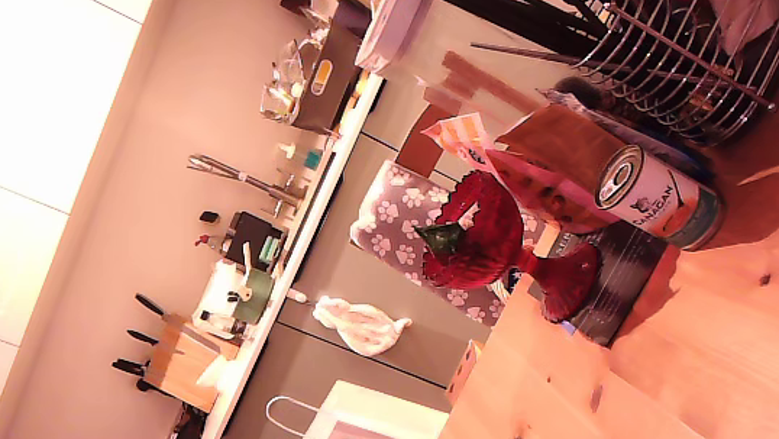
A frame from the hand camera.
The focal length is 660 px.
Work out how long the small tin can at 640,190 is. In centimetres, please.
Maybe 9.9 centimetres.
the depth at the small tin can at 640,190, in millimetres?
Its depth is about 503 millimetres.
